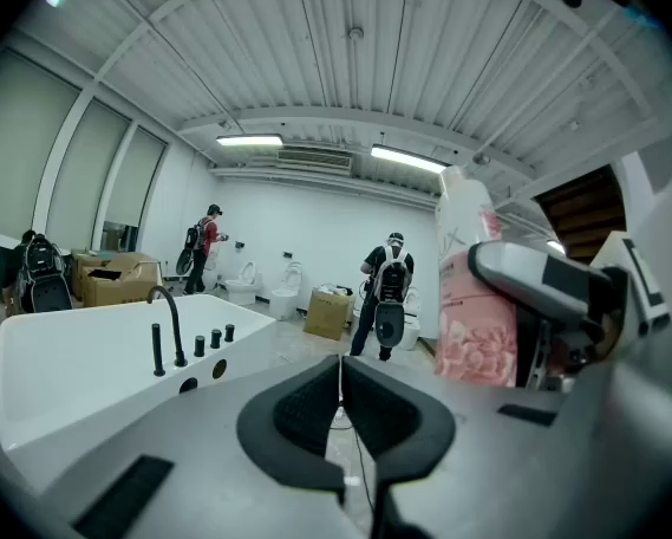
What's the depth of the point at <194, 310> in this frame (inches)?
49.1

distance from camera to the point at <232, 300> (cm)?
288.1

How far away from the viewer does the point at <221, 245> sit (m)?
3.700

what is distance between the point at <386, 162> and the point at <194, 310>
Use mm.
3306

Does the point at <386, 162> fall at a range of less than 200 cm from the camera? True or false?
False

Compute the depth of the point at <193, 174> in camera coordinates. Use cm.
292.0

